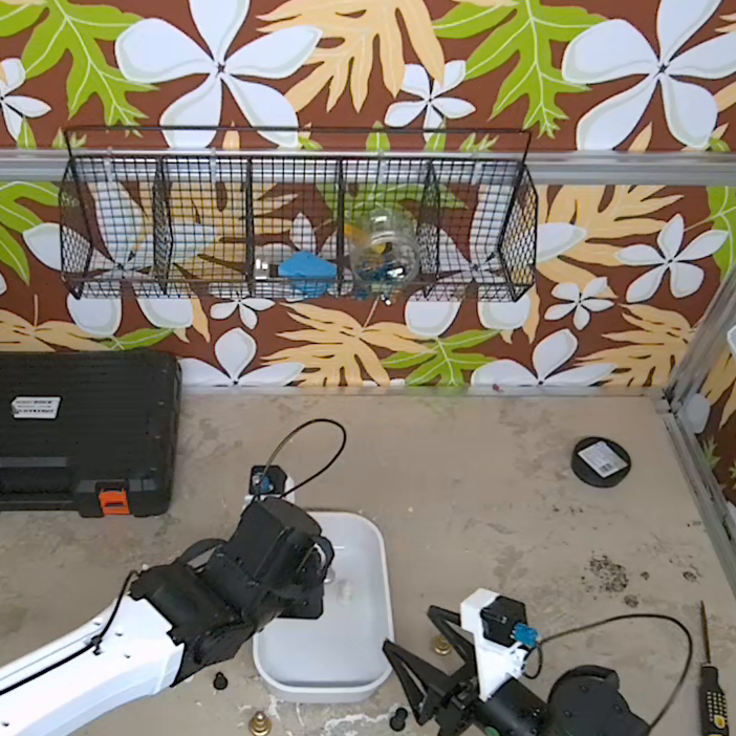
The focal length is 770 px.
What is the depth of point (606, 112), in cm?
91.8
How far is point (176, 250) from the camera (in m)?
1.016
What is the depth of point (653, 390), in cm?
128.4
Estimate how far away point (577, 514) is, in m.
1.088
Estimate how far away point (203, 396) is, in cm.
124.4
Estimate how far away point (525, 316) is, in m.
1.164
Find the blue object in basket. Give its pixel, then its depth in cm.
(307, 272), 95.9 cm
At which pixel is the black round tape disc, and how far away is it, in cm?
(599, 460), 112.7 cm
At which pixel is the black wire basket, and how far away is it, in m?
(218, 211), 1.010 m
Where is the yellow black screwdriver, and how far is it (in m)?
(711, 697), 0.892 m
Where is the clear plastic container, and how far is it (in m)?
(385, 251), 1.000 m
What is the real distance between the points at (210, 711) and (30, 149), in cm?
71.5
